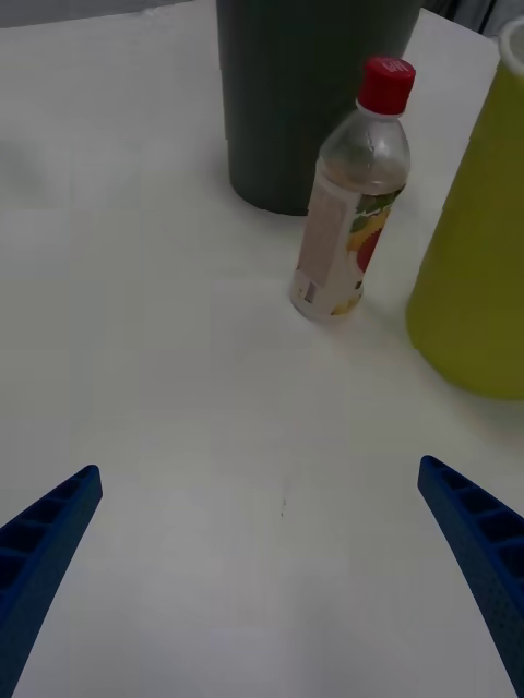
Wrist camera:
Q: Straight-line distance, the spot at (43, 411) to the spot at (284, 255)? (Unit: centimetres) Digits only.
A: 27.8
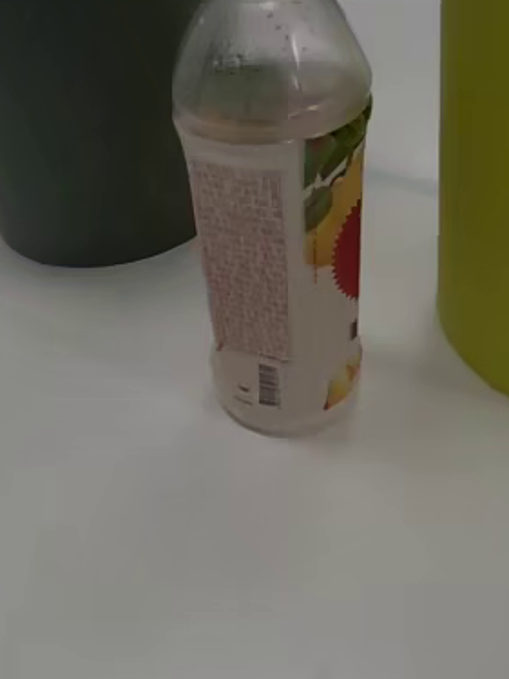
Q: Straight-line distance, the spot at (350, 216) to the spot at (122, 411)? (Unit: centimetres) Digits only.
A: 14.7
